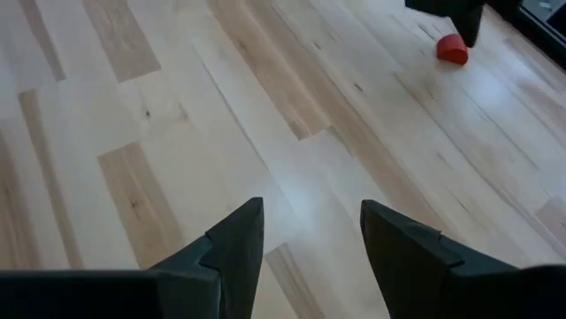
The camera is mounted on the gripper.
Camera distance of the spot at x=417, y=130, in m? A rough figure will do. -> 0.32
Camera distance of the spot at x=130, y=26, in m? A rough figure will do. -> 0.33
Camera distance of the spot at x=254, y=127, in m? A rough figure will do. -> 0.30
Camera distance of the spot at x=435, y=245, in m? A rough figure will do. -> 0.07
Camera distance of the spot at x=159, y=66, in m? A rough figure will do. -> 0.31
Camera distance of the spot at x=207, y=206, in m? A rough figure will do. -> 0.26
